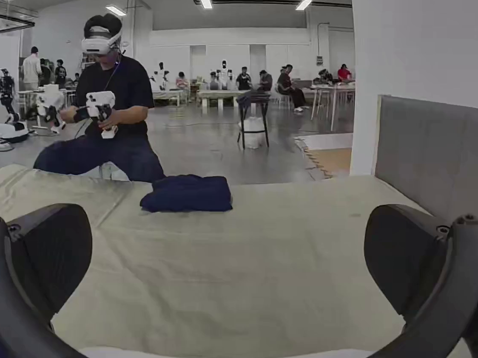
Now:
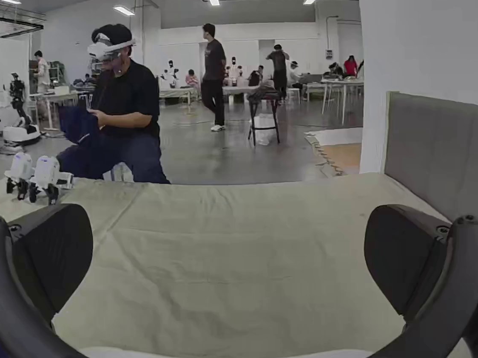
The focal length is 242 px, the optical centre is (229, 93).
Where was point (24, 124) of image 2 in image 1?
[12, 121]
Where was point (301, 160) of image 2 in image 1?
[290, 163]
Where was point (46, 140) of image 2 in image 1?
[34, 138]
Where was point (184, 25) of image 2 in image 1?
[176, 28]
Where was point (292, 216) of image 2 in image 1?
[284, 216]
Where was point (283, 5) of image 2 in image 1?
[274, 11]
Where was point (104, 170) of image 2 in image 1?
[91, 169]
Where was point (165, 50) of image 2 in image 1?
[156, 52]
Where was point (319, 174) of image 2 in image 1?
[308, 178]
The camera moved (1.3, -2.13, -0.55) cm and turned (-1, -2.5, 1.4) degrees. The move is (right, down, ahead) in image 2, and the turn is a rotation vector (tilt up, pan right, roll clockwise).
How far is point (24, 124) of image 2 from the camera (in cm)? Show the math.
Match in image 1: (12, 121)
Lens distortion: too large to triangulate
Depth by eye ≈ 290.3 cm
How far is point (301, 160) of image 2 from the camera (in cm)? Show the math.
Match in image 1: (290, 163)
Lens distortion: small
With the camera's turn undone = (290, 163) rotated by (1, 2.5, -1.4) degrees = (303, 158)
Shift in x = 303 − 301 = 2 px, too small to triangulate
Depth by eye ≈ 252.1 cm
